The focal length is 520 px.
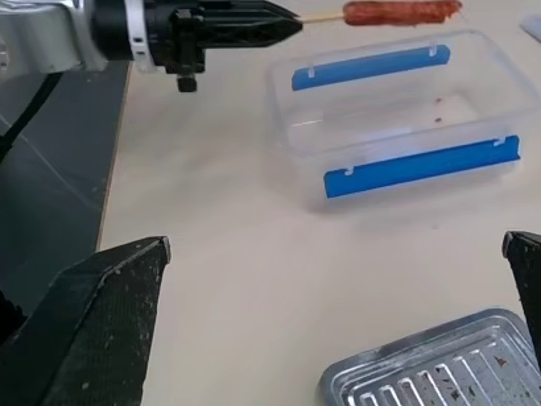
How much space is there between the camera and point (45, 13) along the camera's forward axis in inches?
12.89

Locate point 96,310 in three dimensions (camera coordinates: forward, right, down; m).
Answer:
(0.071, -0.023, 0.014)

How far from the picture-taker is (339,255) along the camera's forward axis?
382 mm

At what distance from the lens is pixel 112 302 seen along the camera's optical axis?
0.252ft

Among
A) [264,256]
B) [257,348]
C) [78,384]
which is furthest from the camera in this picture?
[264,256]

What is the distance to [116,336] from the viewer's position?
77mm

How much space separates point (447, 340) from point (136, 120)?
37.0cm

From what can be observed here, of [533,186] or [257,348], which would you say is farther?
[533,186]

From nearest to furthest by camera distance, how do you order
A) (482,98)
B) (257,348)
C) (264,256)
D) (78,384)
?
(78,384), (257,348), (264,256), (482,98)

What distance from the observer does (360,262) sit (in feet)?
1.229

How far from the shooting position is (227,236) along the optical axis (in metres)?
0.408

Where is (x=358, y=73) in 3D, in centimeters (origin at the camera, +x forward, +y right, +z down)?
(45.7, 7.8, -11.5)

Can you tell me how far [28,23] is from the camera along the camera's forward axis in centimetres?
32.7

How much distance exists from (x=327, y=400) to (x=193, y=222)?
0.186 meters

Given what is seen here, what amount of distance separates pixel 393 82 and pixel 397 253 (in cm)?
19.4

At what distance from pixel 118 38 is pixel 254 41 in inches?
3.51

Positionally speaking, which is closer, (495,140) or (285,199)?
(495,140)

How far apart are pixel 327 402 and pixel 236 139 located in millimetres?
270

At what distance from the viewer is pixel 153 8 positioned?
0.341 metres

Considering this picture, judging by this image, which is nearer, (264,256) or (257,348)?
(257,348)

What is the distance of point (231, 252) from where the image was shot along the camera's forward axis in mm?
397

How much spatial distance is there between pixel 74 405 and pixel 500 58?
45.4 centimetres

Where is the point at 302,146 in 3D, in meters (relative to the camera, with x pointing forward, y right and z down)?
(0.470, 0.030, -0.051)
